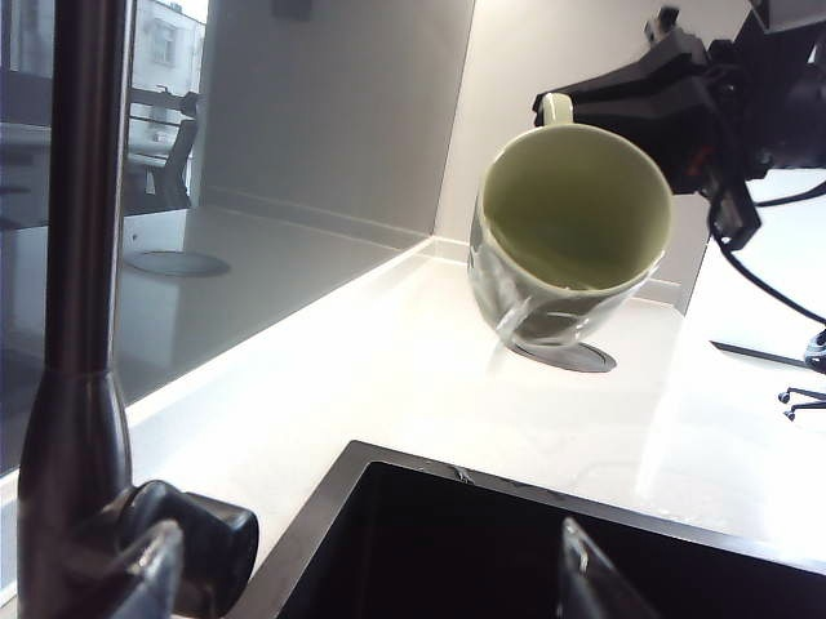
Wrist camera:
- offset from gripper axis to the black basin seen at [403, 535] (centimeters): left: 1 / down: 30
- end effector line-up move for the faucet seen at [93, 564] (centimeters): left: 12 / down: 11
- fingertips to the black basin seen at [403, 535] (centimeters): 40
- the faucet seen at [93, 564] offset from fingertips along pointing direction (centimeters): 8
